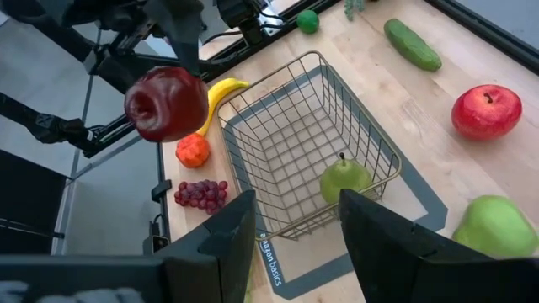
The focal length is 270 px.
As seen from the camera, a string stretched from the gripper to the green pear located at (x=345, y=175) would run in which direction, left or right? Right
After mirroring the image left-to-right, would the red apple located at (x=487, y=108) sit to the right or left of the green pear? Left
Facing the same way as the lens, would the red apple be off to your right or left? Right
